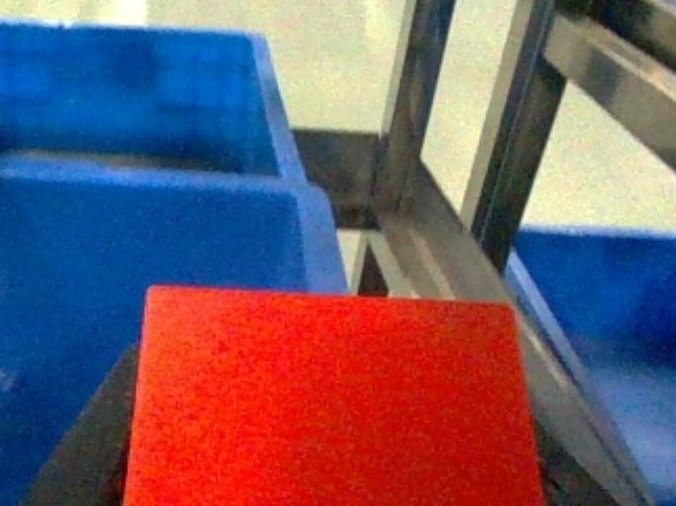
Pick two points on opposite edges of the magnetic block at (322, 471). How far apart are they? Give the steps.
Real size ~ 3.5 cm
Edges: (126, 471), (541, 471)
Size in pixels = 541 - 126 = 415 px
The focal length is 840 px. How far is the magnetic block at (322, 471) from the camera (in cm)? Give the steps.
Depth = focal length * real size / size in pixels = 840 * 3.5 / 415 = 7.1 cm
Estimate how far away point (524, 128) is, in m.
0.836
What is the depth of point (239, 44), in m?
0.867
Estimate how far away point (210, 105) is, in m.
0.879
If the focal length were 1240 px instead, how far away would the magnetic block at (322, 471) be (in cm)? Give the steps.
Depth = focal length * real size / size in pixels = 1240 * 3.5 / 415 = 10.5 cm
